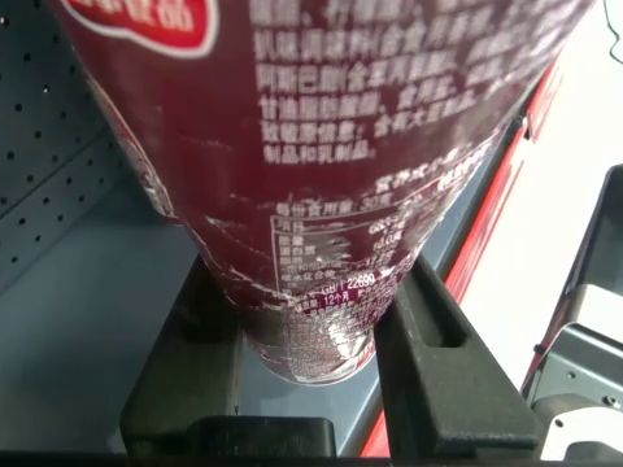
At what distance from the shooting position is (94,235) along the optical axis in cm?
35.0

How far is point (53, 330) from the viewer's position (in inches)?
11.62

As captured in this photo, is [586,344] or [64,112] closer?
[64,112]

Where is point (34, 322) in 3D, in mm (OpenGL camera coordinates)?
(-209, -67, -298)

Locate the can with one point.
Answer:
(348, 195)

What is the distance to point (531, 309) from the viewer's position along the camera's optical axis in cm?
42.3

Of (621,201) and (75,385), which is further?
(621,201)

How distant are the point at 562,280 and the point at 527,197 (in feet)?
0.30

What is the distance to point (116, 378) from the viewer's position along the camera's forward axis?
0.905 ft

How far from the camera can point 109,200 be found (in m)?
0.38

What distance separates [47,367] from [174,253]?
12.3 centimetres

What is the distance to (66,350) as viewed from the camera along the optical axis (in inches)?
11.26

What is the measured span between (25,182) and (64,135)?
0.155 ft

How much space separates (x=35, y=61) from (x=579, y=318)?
0.50 meters

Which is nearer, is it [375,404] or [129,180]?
[375,404]

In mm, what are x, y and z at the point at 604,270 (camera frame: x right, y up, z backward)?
(288, -37, -450)

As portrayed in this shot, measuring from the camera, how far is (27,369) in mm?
277

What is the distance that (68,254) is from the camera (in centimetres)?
33.7
